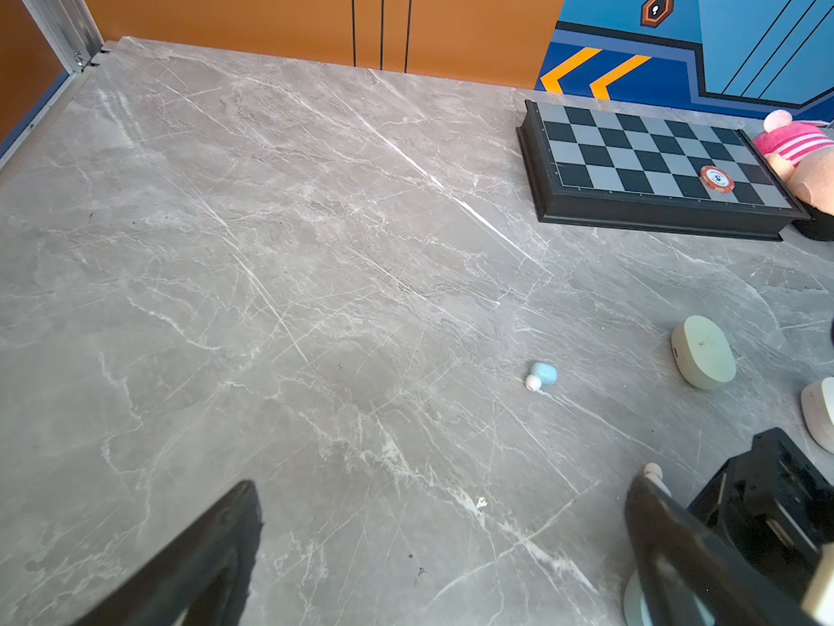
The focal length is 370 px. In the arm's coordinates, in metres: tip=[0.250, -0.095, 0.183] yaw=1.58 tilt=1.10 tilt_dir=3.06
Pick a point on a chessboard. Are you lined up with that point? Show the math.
Chessboard: at (618, 171)
Going straight down, the gripper lands at: (390, 547)
Gap right in the image ≈ 0.226 m
Gap up in the image ≈ 0.327 m
Image right, in the arm's axes = (cos(yaw), sin(yaw)) = (cos(1.58), sin(1.58)) = (-0.009, 1.000)
Image up, in the arm's axes = (-sin(yaw), cos(yaw)) = (-1.000, -0.009)
Move = gap right × image right + gap up × image up = 0.226 × (-0.009, 1.000) + 0.327 × (-1.000, -0.009) = (-0.329, 0.223) m
Goal = tip + move = (0.250, -0.095) + (-0.329, 0.223) = (-0.079, 0.128) m
Distance to move = √((-0.329)² + 0.223²) = 0.397 m
Lined up (within 0.02 m)? 0.397 ≥ 0.02, so no
